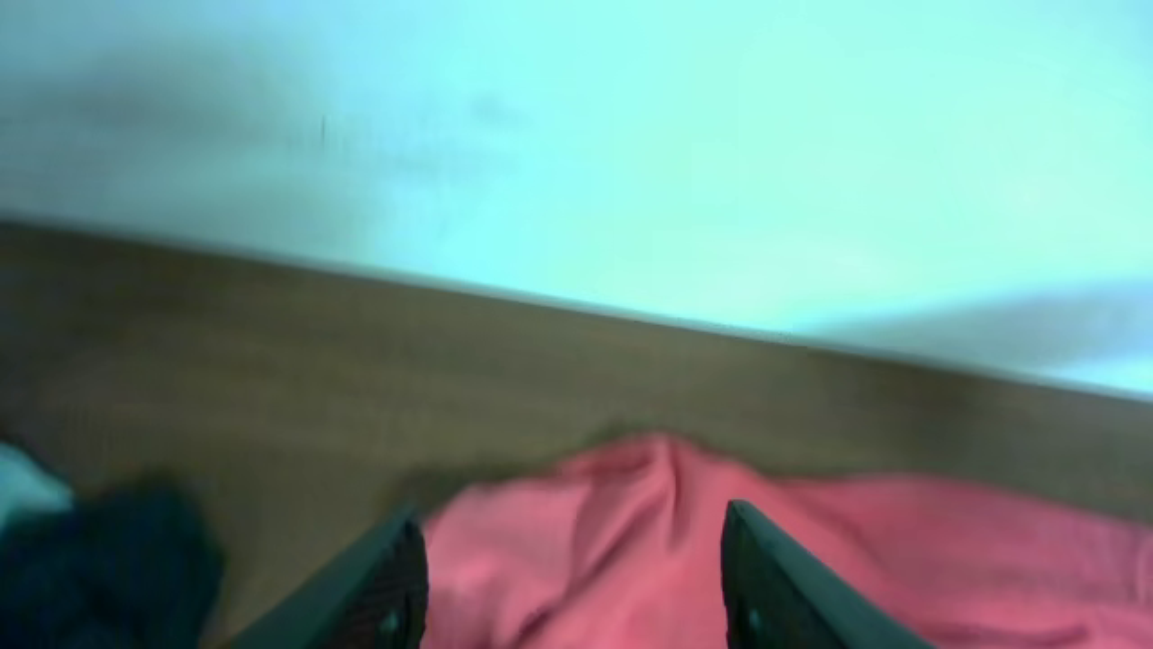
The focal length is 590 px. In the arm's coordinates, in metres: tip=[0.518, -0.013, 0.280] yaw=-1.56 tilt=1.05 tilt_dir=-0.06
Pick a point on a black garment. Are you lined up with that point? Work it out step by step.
Black garment: pixel (110, 565)
Where the gripper would land if lowered straight down: below the image
Error right in the image ≈ -0.224 m
Error up in the image ≈ 0.041 m
Image right, in the arm's axes = (cos(yaw), sin(yaw)) = (cos(-1.56), sin(-1.56)) = (0.011, -1.000)
Image up, in the arm's axes = (-sin(yaw), cos(yaw)) = (1.000, 0.011)
Move = error right · image right + error up · image up = -0.224 · (0.011, -1.000) + 0.041 · (1.000, 0.011) = (0.039, 0.224) m
New position = tip + move = (0.518, -0.013) + (0.039, 0.224) = (0.557, 0.211) m
Length of the move = √(0.039² + 0.224²) = 0.227 m
Lined up (within 0.02 m)? 0.227 ≥ 0.02, so no
